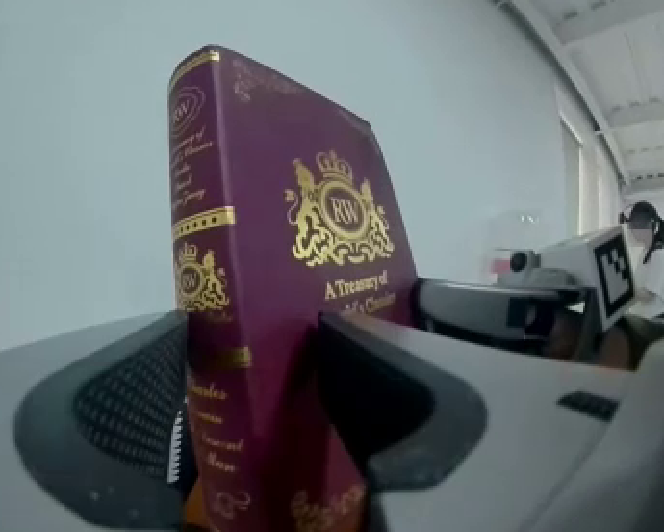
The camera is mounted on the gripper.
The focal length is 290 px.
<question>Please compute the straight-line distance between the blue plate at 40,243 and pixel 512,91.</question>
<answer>Can't see any blue plate.</answer>
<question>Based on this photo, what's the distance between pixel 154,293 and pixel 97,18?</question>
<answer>69.6 centimeters.</answer>
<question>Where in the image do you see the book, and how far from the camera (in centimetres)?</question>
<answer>278,261, 10.6 centimeters</answer>
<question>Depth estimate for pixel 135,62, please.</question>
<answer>44.8 centimeters.</answer>
